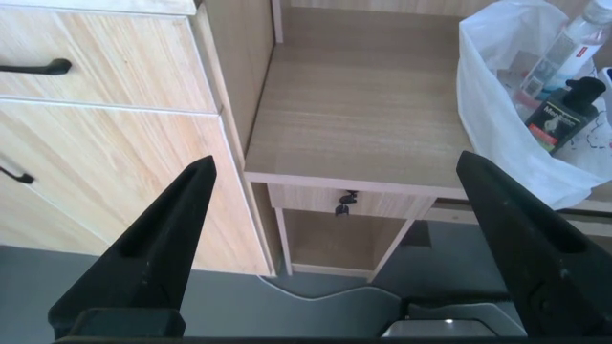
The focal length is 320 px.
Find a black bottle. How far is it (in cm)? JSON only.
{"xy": [564, 114], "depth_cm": 43.7}
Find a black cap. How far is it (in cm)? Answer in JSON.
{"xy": [587, 90], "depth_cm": 40.8}
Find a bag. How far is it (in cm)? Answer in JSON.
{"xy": [511, 30], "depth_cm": 54.9}
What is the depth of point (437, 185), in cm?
47.0
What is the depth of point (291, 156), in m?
0.496
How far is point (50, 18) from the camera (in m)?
0.304
